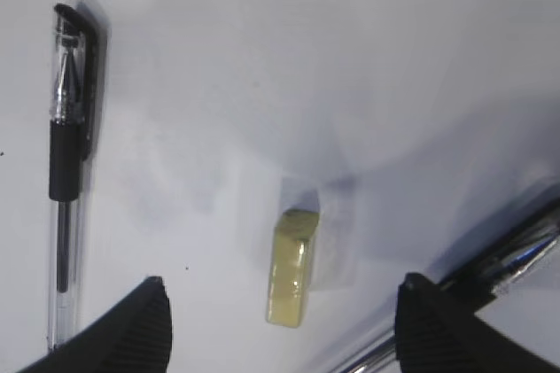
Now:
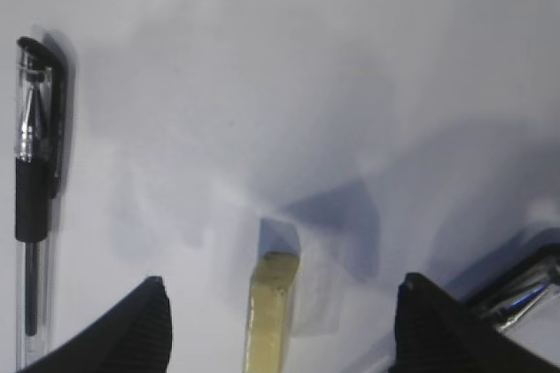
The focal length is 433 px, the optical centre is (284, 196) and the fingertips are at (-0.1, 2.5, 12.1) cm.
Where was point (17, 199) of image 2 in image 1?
[51, 160]
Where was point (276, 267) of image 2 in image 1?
[298, 222]
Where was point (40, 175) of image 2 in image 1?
[73, 137]
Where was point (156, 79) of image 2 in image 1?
[184, 45]
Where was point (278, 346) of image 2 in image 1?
[299, 294]
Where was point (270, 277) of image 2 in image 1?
[292, 230]
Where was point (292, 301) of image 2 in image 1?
[312, 255]
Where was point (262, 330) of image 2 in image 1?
[284, 279]
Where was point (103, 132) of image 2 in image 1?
[132, 97]
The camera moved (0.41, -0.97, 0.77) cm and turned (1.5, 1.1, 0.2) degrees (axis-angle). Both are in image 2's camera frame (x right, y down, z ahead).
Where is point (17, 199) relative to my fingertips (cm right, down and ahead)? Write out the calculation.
Match in image 1: (51, 160)
Lens distortion: small
With the camera's turn undone = (51, 160) rotated by (-1.5, -1.1, -0.2) degrees = (40, 172)
Shift in y = 172 - 199 = -27 px
Pixels from centre = 172 - 196 = -24 px
Depth = (focal length * move down - pixels from centre * move ahead) / shift = (433 * (-0.97) - (-24) * 0.77) / (-27) = (-420.01 - (-18.48)) / (-27) = -401.53 / (-27) = 14.9 cm
Right of the camera = (x - centre x) * depth / focal length = (17 - 284) * 14.9 / 433 = -9.2 cm
Down from the camera = (y - centre y) * depth / focal length = (199 - 196) * 14.9 / 433 = 0.1 cm
Offset = (right, down, depth) - fingertips = (-9.2, 0.1, 14.9) - (-0.1, 2.5, 12.1) = (-9.1, -2.4, 2.8) cm
Would closing now pinch that exact spot? no
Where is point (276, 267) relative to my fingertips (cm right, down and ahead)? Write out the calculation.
Match in image 1: (298, 222)
Lens distortion: small
With the camera's turn undone = (298, 222) rotated by (-1.5, -1.1, -0.2) degrees = (290, 233)
Shift in y = 233 - 267 = -34 px
Pixels from centre = 233 - 196 = 37 px
Depth = (focal length * move down - pixels from centre * move ahead) / shift = (433 * (-0.97) - 37 * 0.77) / (-34) = (-420.01 - 28.49) / (-34) = -448.5 / (-34) = 13.2 cm
Right of the camera = (x - centre x) * depth / focal length = (276 - 284) * 13.2 / 433 = -0.2 cm
Down from the camera = (y - centre y) * depth / focal length = (267 - 196) * 13.2 / 433 = 2.2 cm
Offset = (right, down, depth) - fingertips = (-0.2, 2.2, 13.2) - (-0.1, 2.5, 12.1) = (-0.1, -0.3, 1.1) cm
Would closing now pinch that exact spot? maybe
